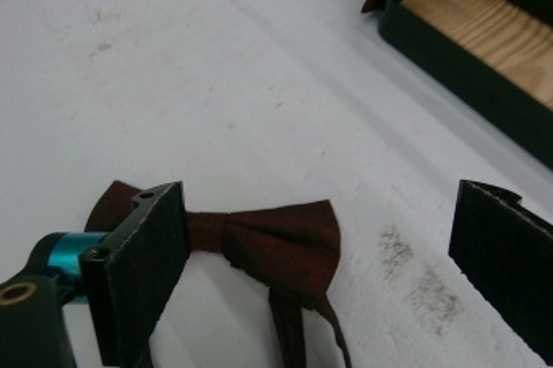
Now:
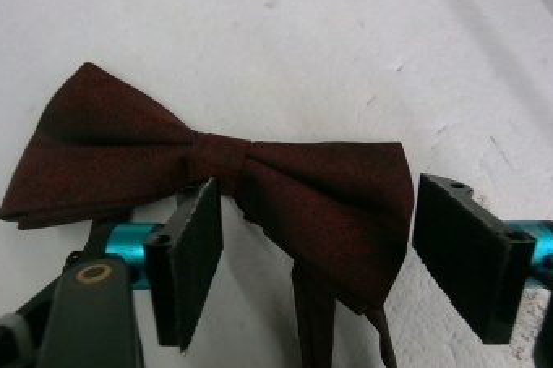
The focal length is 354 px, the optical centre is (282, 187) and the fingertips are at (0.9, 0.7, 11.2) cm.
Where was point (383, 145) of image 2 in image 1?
[317, 202]
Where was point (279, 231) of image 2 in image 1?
[253, 266]
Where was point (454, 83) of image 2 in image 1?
[361, 156]
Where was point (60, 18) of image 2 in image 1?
[95, 155]
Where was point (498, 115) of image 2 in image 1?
[394, 172]
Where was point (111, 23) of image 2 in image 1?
[127, 154]
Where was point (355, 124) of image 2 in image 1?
[299, 192]
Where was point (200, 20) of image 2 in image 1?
[186, 142]
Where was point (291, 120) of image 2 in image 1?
[254, 197]
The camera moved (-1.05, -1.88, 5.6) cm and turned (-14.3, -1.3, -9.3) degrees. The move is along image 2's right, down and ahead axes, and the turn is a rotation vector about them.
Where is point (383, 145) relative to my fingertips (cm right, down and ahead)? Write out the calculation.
Match in image 1: (317, 202)
Lens distortion: small
With the camera's turn undone = (317, 202) rotated by (14.3, 1.3, 9.3) degrees = (330, 119)
Parallax in x = 330 − 383 = -53 px
Pixels from centre = 330 − 282 = 48 px
Depth = (focal length × move right − pixels from centre × move ahead) ÷ parallax = (354 × (-1.05) − 48 × 5.6) ÷ (-53) = (-371.7 − 268.8) ÷ (-53) = -640.5 ÷ (-53) = 12.1 cm
Right of the camera = (x − centre x) × depth ÷ focal length = (383 − 282) × 12.1 ÷ 354 = 3.5 cm
Down from the camera = (y − centre y) × depth ÷ focal length = (145 − 187) × 12.1 ÷ 354 = -1.4 cm
Offset = (right, down, depth) − fingertips = (3.5, -1.4, 12.1) − (0.9, 0.7, 11.2) = (2.6, -2.1, 0.9) cm
Between the fingers? maybe
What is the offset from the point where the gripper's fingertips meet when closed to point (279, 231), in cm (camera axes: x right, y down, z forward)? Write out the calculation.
Match in image 1: (253, 266)
Lens distortion: small
With the camera's turn undone = (253, 266) rotated by (14.3, 1.3, 9.3) degrees = (257, 172)
Parallax in y = 172 − 231 = -59 px
Pixels from centre = 172 − 187 = -15 px
Depth = (focal length × move down − pixels from centre × move ahead) ÷ parallax = (354 × (-1.88) − (-15) × 5.6) ÷ (-59) = (-665.52 − (-84)) ÷ (-59) = -581.52 ÷ (-59) = 9.9 cm
Right of the camera = (x − centre x) × depth ÷ focal length = (279 − 282) × 9.9 ÷ 354 = -0.1 cm
Down from the camera = (y − centre y) × depth ÷ focal length = (231 − 187) × 9.9 ÷ 354 = 1.2 cm
Offset = (right, down, depth) − fingertips = (-0.1, 1.2, 9.9) − (0.9, 0.7, 11.2) = (-1.0, 0.5, -1.3) cm
Between the fingers? yes
